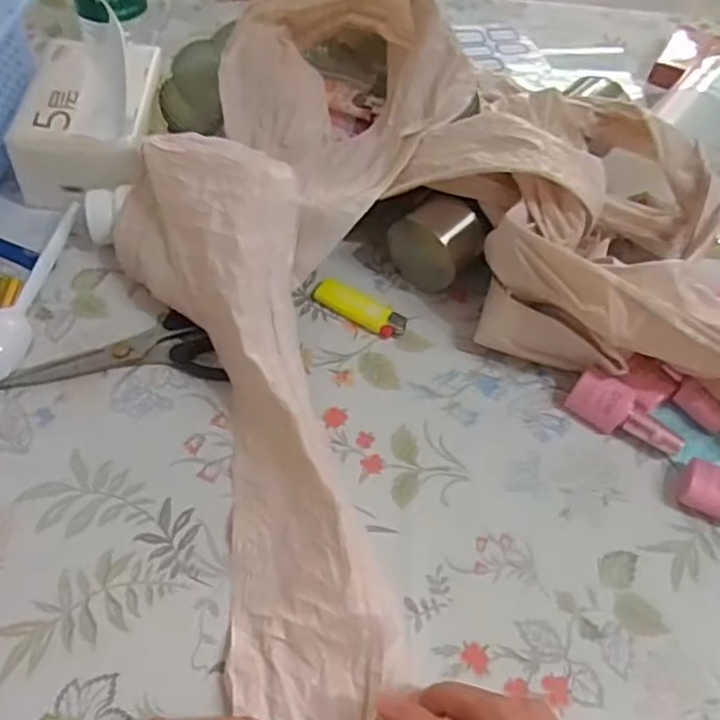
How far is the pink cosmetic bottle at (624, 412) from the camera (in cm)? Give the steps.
Endpoints: (576, 383), (679, 452)
True span ≈ 7.7 cm
Apparent span = sqrt((679 - 576)^2 + (452 - 383)^2) = 124 px
Focal length ≈ 660 px
Distance = focal length * true span / apparent span = 660 * 7.7 / 124 = 41.0 cm
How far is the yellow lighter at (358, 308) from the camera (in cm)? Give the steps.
Endpoints: (316, 284), (403, 333)
True span ≈ 6.8 cm
Apparent span = sqrt((403 - 316)^2 + (333 - 284)^2) = 100 px
Distance = focal length * true span / apparent span = 660 * 6.8 / 100 = 44.9 cm
